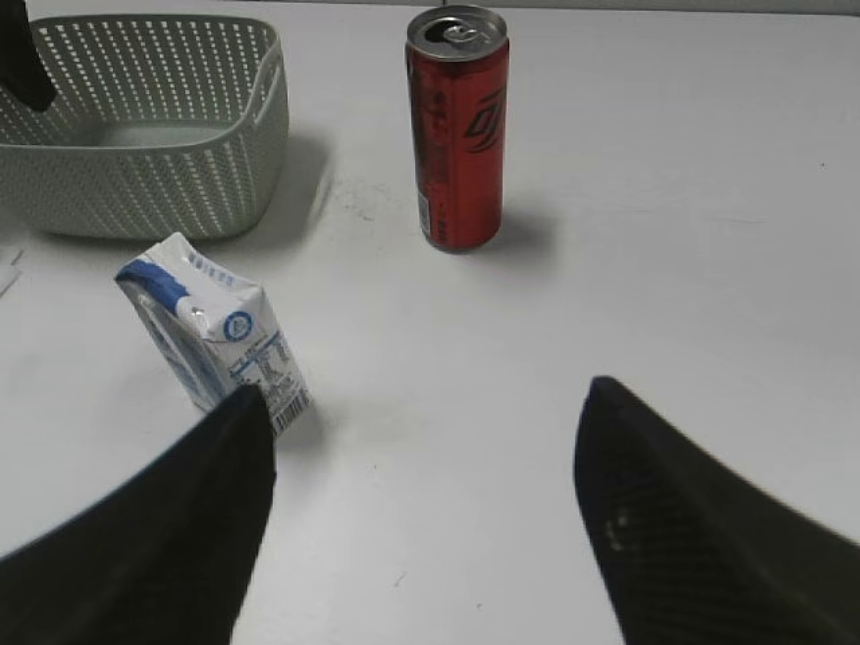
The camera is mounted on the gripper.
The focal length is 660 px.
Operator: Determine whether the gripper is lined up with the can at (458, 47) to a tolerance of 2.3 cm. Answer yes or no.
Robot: no
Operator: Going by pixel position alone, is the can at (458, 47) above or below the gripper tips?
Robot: The can at (458, 47) appears above the gripper tips in the frame.
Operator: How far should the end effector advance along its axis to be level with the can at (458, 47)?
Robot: Something like 24.5 cm.
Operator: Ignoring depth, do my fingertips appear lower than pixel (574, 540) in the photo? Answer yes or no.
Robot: No.
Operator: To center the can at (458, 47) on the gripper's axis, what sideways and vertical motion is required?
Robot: It's 2.1 cm right and 5.1 cm up.
